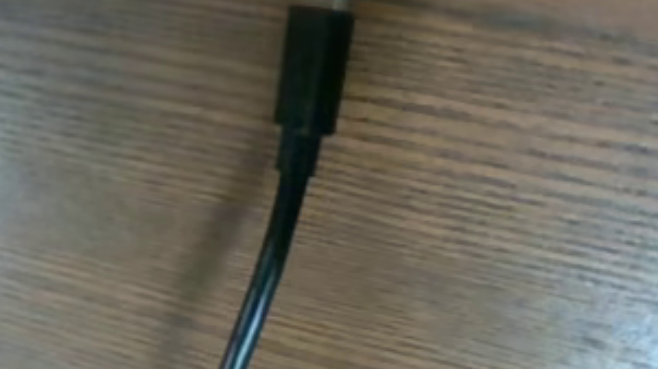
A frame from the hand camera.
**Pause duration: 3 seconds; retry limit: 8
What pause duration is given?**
3 seconds

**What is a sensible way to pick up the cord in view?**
Grip the rigid connector housing gently.

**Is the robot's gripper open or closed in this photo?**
The gripper isn't visible in the photo, so I can't tell whether it's open or closed.

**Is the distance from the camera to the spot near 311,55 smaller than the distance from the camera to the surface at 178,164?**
Yes

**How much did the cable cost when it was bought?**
The photo can't show what the cable cost, so I can't tell.

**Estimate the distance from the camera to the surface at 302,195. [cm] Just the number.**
11.5

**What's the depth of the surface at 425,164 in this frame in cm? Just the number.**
11.8

